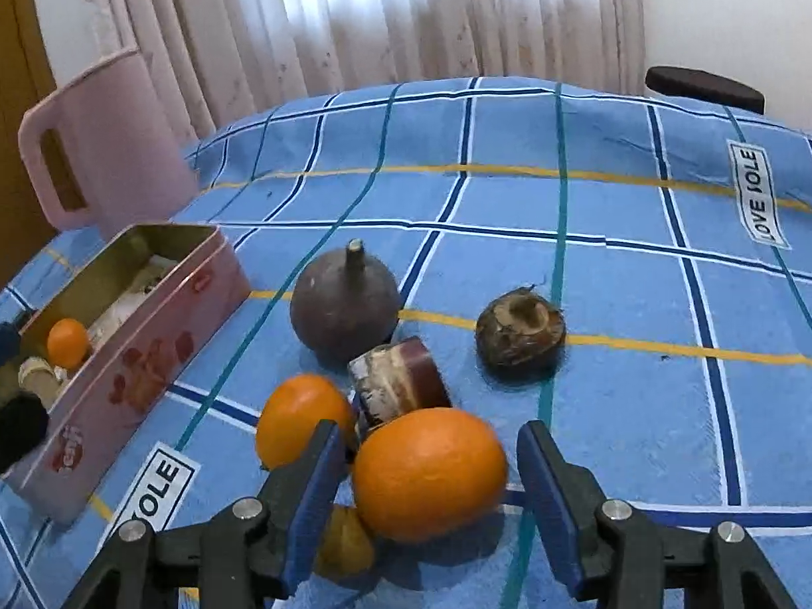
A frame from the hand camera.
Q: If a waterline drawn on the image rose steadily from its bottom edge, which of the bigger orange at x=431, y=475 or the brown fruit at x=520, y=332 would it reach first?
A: the bigger orange
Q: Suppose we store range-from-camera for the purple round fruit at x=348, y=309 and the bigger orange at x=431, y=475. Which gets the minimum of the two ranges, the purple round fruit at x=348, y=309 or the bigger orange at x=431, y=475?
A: the bigger orange
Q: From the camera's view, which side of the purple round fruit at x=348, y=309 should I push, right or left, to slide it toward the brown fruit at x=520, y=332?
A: left
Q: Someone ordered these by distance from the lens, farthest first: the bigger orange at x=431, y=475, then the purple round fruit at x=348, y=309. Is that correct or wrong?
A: wrong
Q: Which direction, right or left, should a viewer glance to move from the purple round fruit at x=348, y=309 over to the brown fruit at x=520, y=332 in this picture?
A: right
